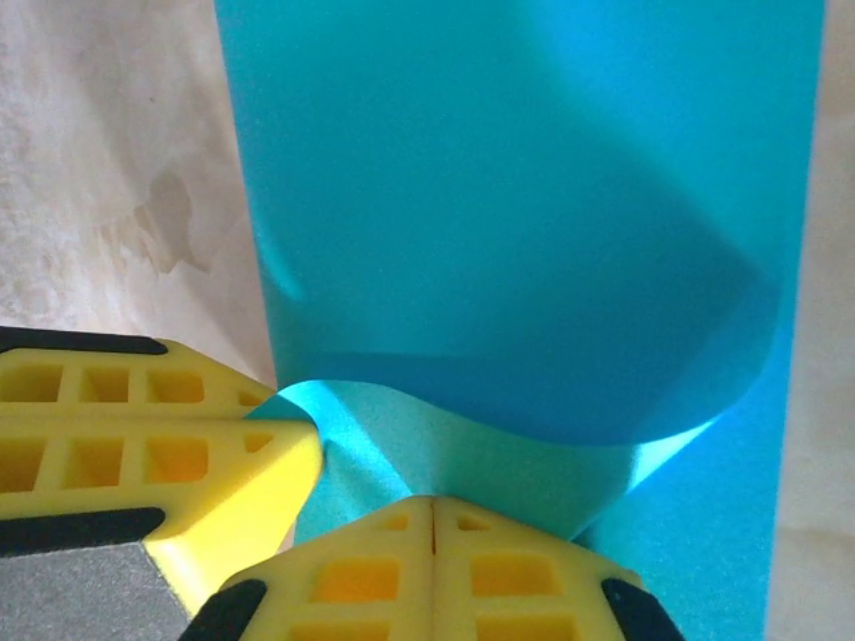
Input: Must the end effector translate rightward to align with the paper located at column 535, row 200?
Options: Yes | No
Output: Yes
Input: Does the robot need to move its hand up or down, as its camera sees things, to point at the paper located at column 535, row 200?
Options: down | up
Output: up
